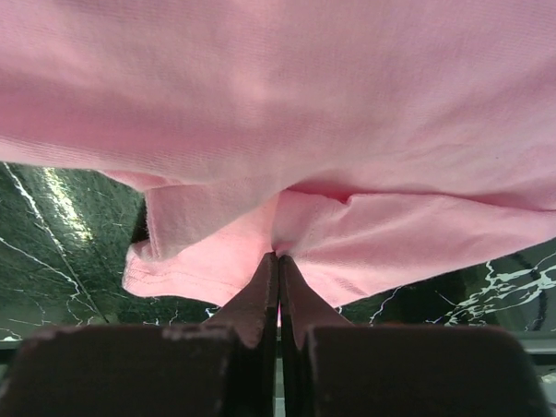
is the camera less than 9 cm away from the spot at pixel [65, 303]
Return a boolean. false
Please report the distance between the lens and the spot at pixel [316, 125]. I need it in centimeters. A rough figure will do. 10
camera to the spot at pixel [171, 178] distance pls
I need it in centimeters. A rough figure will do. 11
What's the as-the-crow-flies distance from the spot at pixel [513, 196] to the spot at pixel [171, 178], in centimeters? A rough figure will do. 13
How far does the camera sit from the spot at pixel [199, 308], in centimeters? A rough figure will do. 22
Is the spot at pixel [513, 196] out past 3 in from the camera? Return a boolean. true
